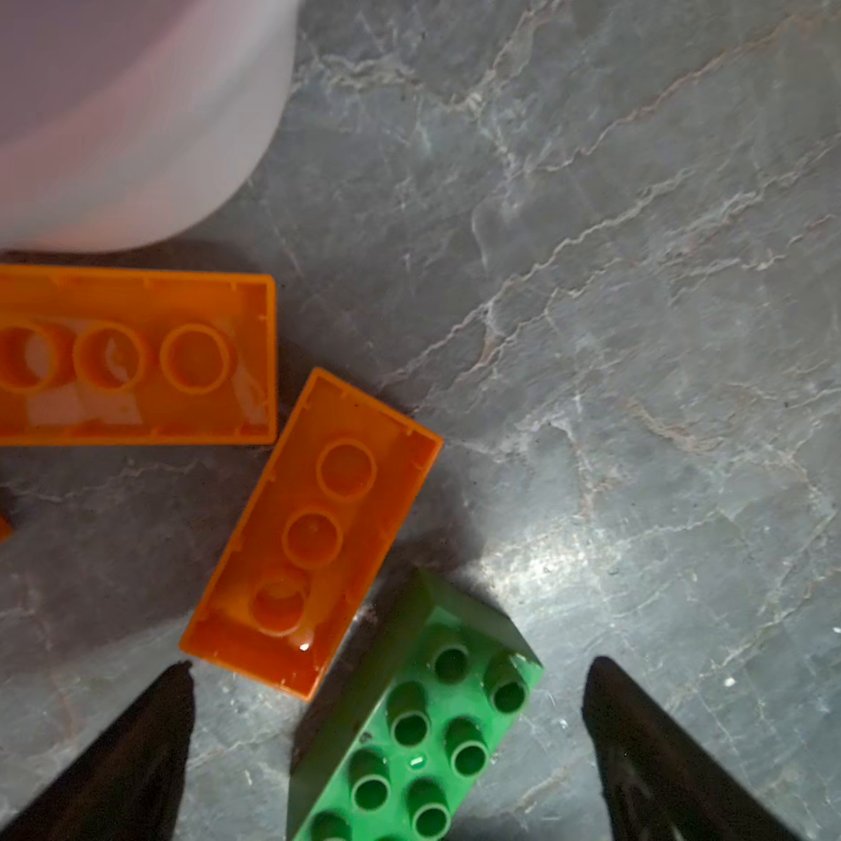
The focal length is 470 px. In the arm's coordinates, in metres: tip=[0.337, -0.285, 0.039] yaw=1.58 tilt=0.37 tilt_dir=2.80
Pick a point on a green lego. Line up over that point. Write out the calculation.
Green lego: at (422, 713)
Going straight down, the gripper lands at: (373, 627)
Error right in the image ≈ 0.009 m
Error up in the image ≈ -0.011 m
Image right, in the arm's axes = (cos(yaw), sin(yaw)) = (cos(1.58), sin(1.58)) = (-0.009, 1.000)
Image up, in the arm's axes = (-sin(yaw), cos(yaw)) = (-1.000, -0.009)
Move = error right * image right + error up * image up = 0.009 * (-0.009, 1.000) + (-0.011) * (-1.000, -0.009) = (0.011, 0.009) m
Target = tip + move = (0.337, -0.285) + (0.011, 0.009) = (0.348, -0.276) m
Length of the move = sqrt(0.011^2 + 0.009^2) = 0.014 m
Lined up already (within 0.02 m)? 0.014 < 0.02, so yes
